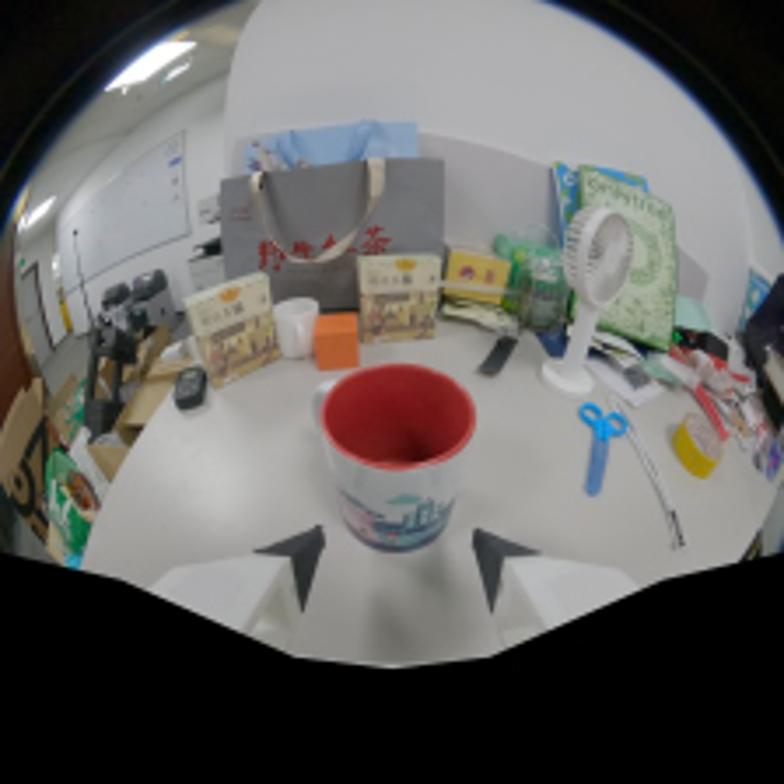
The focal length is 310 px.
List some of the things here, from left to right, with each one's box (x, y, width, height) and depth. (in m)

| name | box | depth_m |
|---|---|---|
| beige box | [186, 273, 94, 115] | 0.294 |
| gray paper bag | [220, 158, 224, 154] | 0.327 |
| white mug | [273, 298, 45, 59] | 0.322 |
| orange cube | [315, 312, 45, 59] | 0.328 |
| white mug | [315, 364, 161, 189] | 0.218 |
| beige box | [357, 256, 84, 87] | 0.346 |
| yellow box | [444, 248, 67, 56] | 0.409 |
| green glass jar | [522, 252, 45, 80] | 0.382 |
| white handheld fan | [542, 206, 92, 190] | 0.211 |
| blue scissors | [581, 402, 45, 95] | 0.255 |

